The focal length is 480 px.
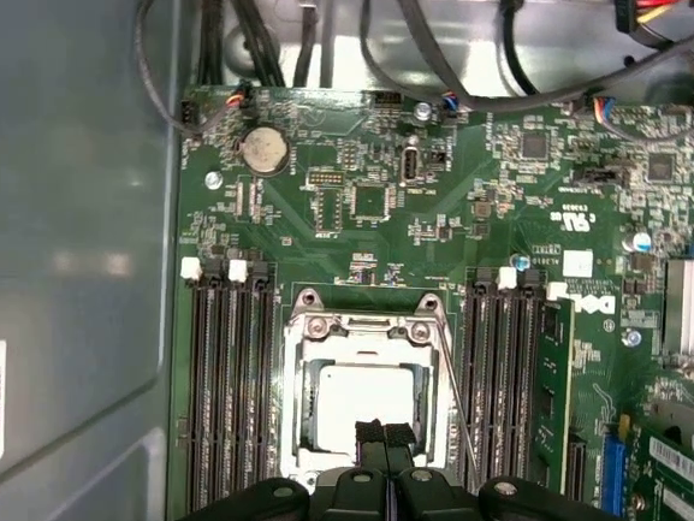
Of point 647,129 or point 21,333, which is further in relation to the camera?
point 647,129

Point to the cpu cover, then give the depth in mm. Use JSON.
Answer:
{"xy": [363, 326], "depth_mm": 213}

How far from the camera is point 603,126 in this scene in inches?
8.43

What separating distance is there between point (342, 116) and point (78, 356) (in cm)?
14.4

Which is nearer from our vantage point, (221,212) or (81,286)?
(81,286)

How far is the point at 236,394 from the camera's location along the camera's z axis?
0.217 meters

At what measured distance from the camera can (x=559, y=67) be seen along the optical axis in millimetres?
227

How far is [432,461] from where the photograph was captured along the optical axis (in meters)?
0.217

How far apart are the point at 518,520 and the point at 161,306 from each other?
169mm

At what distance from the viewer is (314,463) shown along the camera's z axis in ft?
0.698

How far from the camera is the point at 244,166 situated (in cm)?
22.0

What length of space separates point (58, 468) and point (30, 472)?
0.013 meters

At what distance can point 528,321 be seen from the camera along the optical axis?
0.697 feet

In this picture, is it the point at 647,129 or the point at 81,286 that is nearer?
the point at 81,286

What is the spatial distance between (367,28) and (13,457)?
8.52 inches

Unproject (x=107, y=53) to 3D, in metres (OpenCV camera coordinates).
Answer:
(-0.082, -0.071, 0.162)

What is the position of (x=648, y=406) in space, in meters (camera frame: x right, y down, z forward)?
(0.140, 0.067, 0.216)

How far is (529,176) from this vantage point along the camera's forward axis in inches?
8.49

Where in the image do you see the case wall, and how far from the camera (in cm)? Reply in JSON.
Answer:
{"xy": [66, 262], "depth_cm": 14.6}
